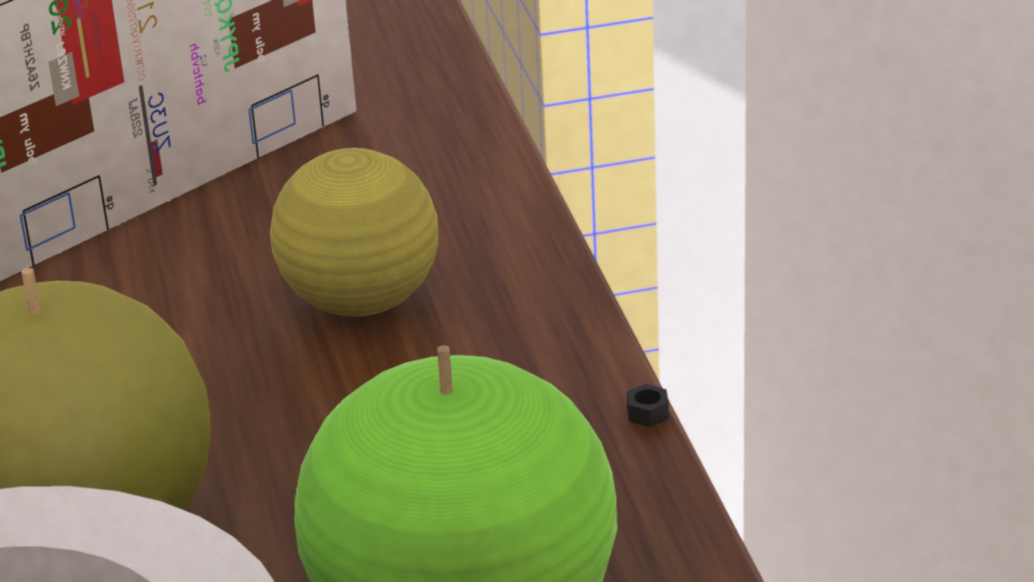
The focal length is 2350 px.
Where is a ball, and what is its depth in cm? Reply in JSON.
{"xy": [354, 232], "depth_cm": 57.7}
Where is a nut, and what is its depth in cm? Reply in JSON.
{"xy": [647, 405], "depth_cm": 55.6}
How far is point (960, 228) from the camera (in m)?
1.074
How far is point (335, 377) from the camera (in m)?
0.582
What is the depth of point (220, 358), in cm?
59.1
